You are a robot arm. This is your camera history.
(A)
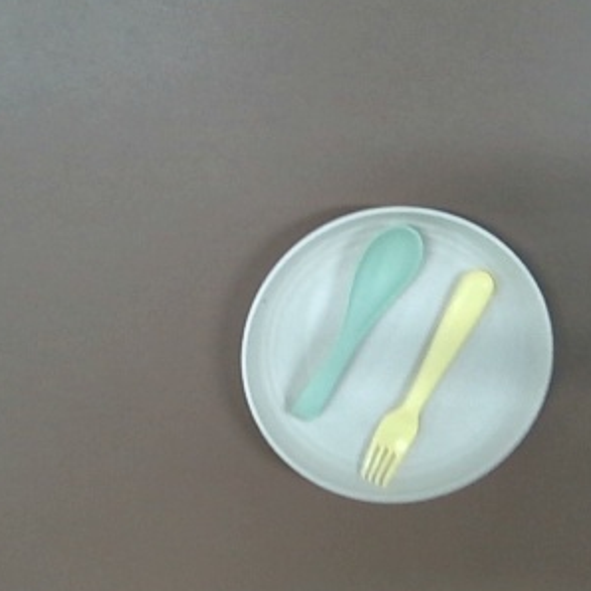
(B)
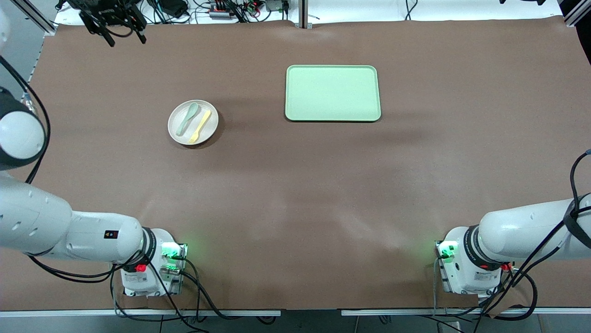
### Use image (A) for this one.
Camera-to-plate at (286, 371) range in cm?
51.4

